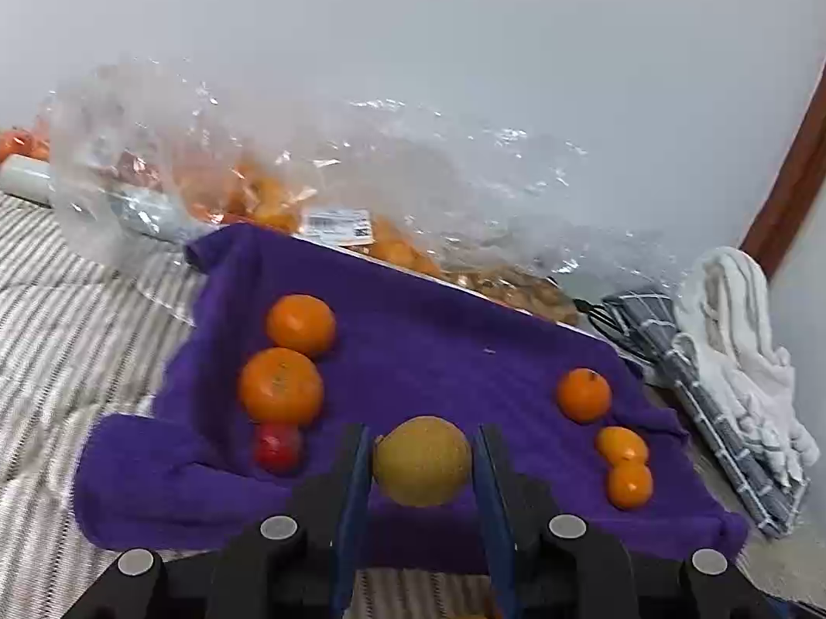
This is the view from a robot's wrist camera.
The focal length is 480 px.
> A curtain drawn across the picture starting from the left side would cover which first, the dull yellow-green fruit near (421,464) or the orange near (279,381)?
the orange
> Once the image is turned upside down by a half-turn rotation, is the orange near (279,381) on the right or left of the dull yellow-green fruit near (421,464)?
right
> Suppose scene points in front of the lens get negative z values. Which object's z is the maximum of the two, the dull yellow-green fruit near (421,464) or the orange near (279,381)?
the dull yellow-green fruit
